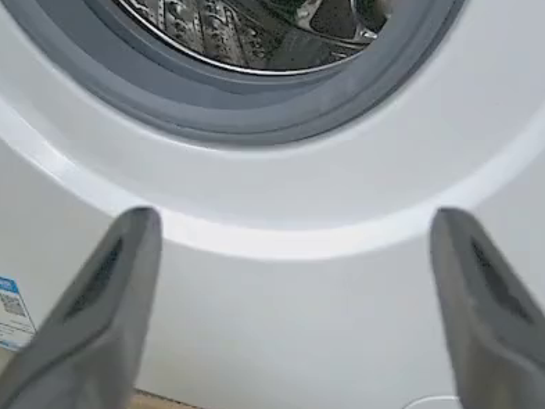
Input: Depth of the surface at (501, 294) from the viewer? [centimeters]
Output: Somewhere near 9.3 centimeters.
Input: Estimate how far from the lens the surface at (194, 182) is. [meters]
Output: The surface at (194, 182) sits about 0.486 meters away.
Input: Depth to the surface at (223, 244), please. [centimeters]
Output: Somewhere near 49.0 centimeters.
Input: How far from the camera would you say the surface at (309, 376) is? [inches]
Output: The depth is 20.9 inches.
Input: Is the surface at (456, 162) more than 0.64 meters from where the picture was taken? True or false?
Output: false
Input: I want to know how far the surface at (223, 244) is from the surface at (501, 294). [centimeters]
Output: Somewhere around 40.3 centimeters.
